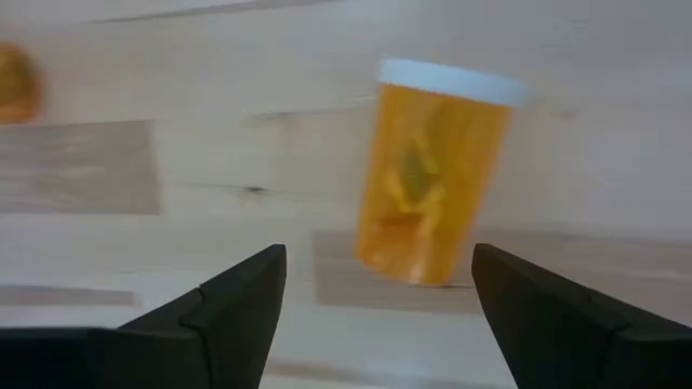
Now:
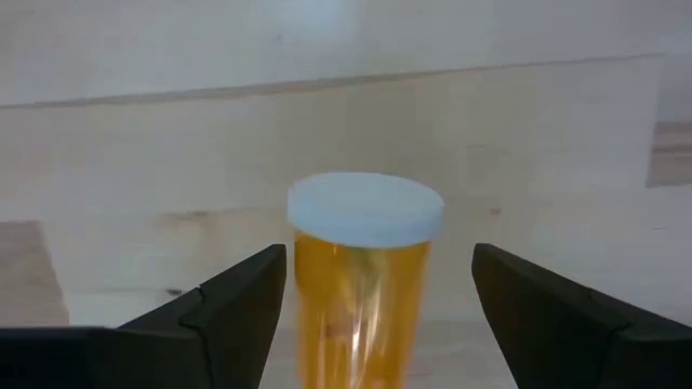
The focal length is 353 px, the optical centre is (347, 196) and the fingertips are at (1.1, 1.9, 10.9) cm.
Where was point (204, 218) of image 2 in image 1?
[287, 119]
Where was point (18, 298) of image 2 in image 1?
[129, 190]
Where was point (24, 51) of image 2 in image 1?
out of view
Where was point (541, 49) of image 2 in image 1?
out of view
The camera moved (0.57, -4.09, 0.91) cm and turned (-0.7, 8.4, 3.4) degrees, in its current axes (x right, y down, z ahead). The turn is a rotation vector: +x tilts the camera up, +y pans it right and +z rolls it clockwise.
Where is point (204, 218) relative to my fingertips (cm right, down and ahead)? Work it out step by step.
In image 1: (287, 119)
Lens distortion: small
Corrected for the turn = (287, 119) rotated by (0.7, -8.4, -3.4) degrees = (227, 117)
Shift in y = 117 - 218 = -101 px
Pixels from centre = 117 - 196 = -79 px
Depth = (focal length * move down - pixels from centre * move ahead) / shift = (353 * (-4.09) - (-79) * 0.91) / (-101) = (-1443.77 - (-71.89)) / (-101) = -1371.88 / (-101) = 13.6 cm
Right of the camera = (x - centre x) * depth / focal length = (204 - 347) * 13.6 / 353 = -5.5 cm
Down from the camera = (y - centre y) * depth / focal length = (218 - 196) * 13.6 / 353 = 0.8 cm
From the fingertips = (right, down, depth) - fingertips = (-5.5, 0.8, 13.6) - (1.1, 1.9, 10.9) = (-6.6, -1.1, 2.7) cm
Between the fingers? no
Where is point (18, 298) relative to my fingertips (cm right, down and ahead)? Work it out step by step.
In image 1: (129, 190)
Lens distortion: small
Corrected for the turn = (129, 190) rotated by (0.7, -8.4, -3.4) degrees = (50, 201)
Shift in y = 201 - 298 = -97 px
Pixels from centre = 201 - 196 = 5 px
Depth = (focal length * move down - pixels from centre * move ahead) / shift = (353 * (-4.09) - 5 * 0.91) / (-97) = (-1443.77 - 4.55) / (-97) = -1448.32 / (-97) = 14.9 cm
Right of the camera: about -14.1 cm
Down from the camera: about 4.4 cm
From the fingertips = (right, down, depth) - fingertips = (-14.1, 4.4, 14.9) - (1.1, 1.9, 10.9) = (-15.2, 2.5, 4.0) cm
Between the fingers? no
